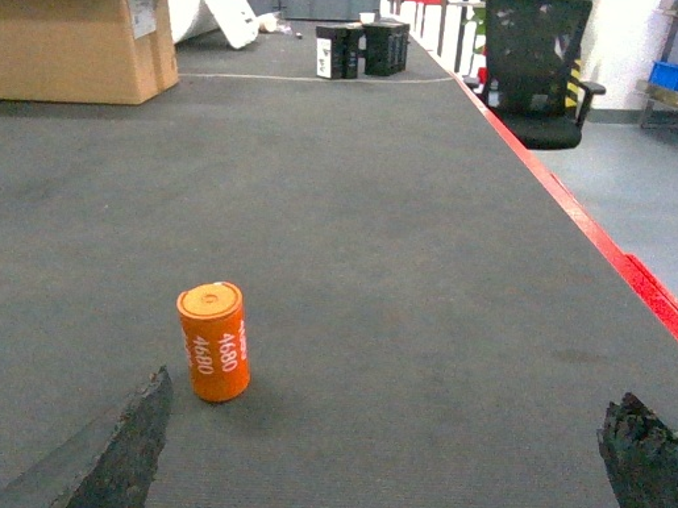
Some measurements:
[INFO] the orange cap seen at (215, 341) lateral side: left
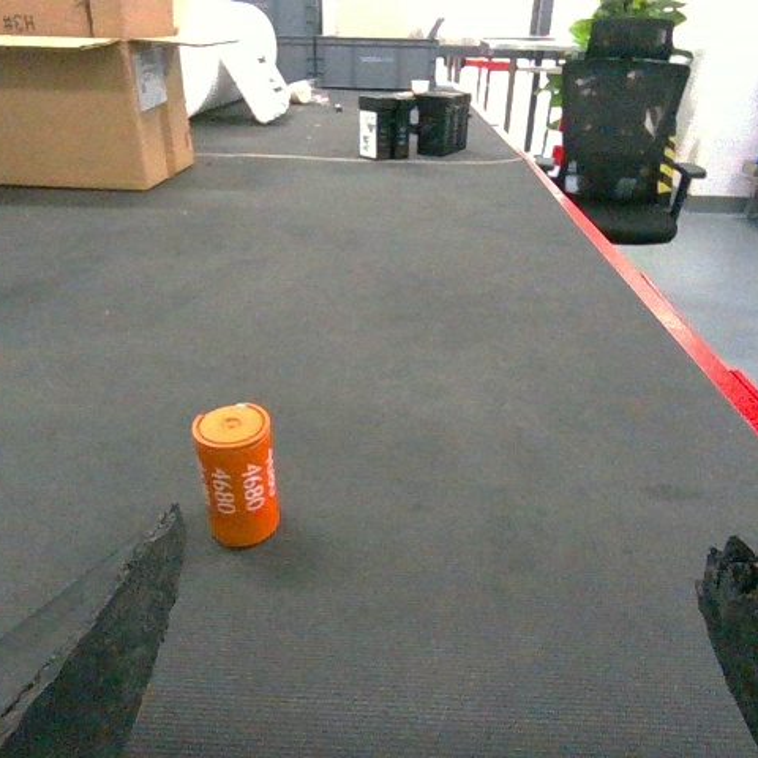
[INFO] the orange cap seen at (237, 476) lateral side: left
